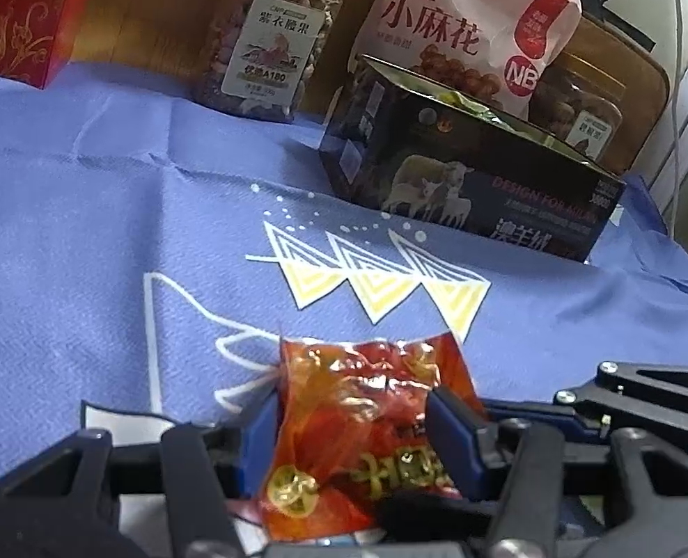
Q1. Which object, the pink snack bag located at 463,17 or the blue cloth located at 3,233, has more distance to the camera?
A1. pink snack bag

Q2. Of the small red-orange snack packet located at 362,442 and the nut jar located at 275,31, which lies nearer to the camera?
A2. small red-orange snack packet

Q3. What's farther from the viewpoint: the dark open box located at 463,177 or the point at 121,458?
A3. dark open box located at 463,177

Q4. depth of the point at 649,392
Use inches.
A4. 6.5

Q5. distance camera the point at 427,483
Use inches.
A5. 5.9

Q6. Depth estimate for the point at 9,97, please. Use inches.
A6. 10.7

Q7. Camera distance of the point at 223,378 (inches)?
A7. 6.6

